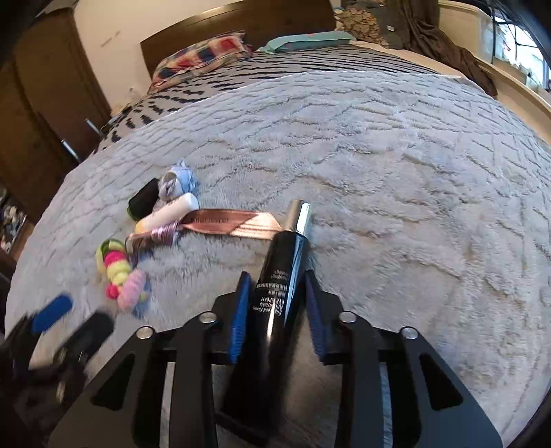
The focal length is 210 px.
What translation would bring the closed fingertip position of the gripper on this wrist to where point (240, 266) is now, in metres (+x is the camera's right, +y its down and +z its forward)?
(-0.023, -0.011, 0.003)

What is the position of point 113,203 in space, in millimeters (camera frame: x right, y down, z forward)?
(-227, -34, 235)

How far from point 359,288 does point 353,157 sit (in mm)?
119

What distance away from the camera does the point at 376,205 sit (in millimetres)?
135

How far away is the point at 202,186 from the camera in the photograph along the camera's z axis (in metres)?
0.195

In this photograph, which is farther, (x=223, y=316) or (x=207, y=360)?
(x=223, y=316)

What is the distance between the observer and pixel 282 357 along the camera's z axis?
8.1 cm

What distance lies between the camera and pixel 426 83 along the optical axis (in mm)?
316

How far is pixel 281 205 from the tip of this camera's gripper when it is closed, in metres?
0.059

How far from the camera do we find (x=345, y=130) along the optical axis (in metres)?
0.204

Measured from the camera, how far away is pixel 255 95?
0.342 m

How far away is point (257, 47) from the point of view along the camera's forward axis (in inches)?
43.57

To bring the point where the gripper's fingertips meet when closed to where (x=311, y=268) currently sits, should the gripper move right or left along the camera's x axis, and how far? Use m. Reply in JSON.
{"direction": "right", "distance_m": 0.020}

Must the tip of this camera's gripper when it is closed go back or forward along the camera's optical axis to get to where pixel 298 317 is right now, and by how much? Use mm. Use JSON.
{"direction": "back", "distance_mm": 25}

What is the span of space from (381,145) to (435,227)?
0.103m

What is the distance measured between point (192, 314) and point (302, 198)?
4.36 inches

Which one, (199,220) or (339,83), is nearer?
(199,220)

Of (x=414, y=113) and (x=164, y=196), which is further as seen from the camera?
(x=414, y=113)

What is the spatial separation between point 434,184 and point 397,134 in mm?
84

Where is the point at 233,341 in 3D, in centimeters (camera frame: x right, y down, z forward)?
(-1.5, 4.1, 6.7)

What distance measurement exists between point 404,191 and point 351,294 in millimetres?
90

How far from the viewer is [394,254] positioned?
11.0cm

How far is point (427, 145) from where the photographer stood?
16.7cm

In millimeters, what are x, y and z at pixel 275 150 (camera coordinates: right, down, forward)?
(1, -76, 204)

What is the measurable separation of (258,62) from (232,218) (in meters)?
0.936

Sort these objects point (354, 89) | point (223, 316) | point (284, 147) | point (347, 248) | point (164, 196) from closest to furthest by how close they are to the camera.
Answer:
1. point (223, 316)
2. point (347, 248)
3. point (164, 196)
4. point (284, 147)
5. point (354, 89)

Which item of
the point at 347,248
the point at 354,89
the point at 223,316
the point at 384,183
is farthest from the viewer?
the point at 354,89
